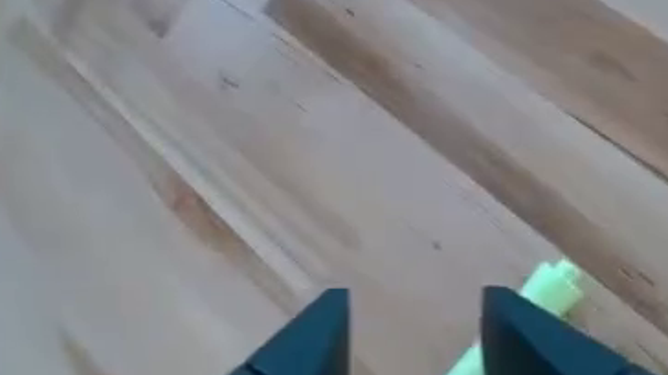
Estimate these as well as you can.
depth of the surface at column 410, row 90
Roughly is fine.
Its depth is about 0.26 metres.
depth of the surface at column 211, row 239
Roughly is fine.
Its depth is about 0.29 metres.
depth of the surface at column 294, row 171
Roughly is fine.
Its depth is about 0.28 metres.
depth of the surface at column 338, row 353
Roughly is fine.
Its depth is about 0.08 metres.
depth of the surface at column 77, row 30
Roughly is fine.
Its depth is about 0.34 metres.
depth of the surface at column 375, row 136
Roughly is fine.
Its depth is about 0.26 metres.
